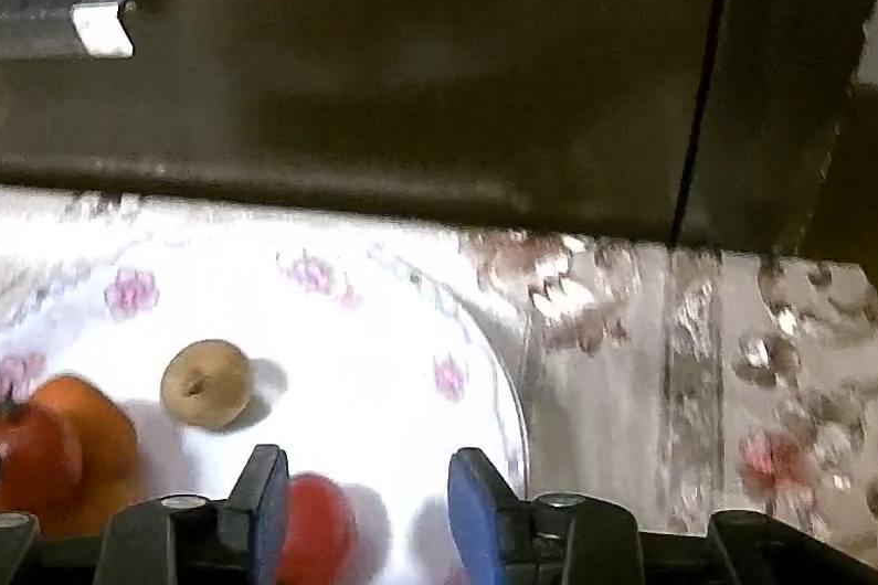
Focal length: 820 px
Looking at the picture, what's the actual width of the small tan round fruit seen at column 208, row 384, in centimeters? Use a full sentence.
A grasp on the small tan round fruit seen at column 208, row 384 requires a jaw opening of about 2.7cm.
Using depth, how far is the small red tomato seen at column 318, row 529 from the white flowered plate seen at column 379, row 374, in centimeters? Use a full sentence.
A straight line from the small red tomato seen at column 318, row 529 to the white flowered plate seen at column 379, row 374 would be 6.1cm long.
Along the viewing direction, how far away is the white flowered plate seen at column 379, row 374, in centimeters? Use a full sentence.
Relative to the camera, the white flowered plate seen at column 379, row 374 sits at a depth of 24.1cm.
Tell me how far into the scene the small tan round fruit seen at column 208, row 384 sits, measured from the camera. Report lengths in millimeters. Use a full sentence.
The distance from the camera to the small tan round fruit seen at column 208, row 384 is 235mm.
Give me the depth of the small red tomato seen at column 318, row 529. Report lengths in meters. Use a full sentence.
The depth of the small red tomato seen at column 318, row 529 is 0.191m.
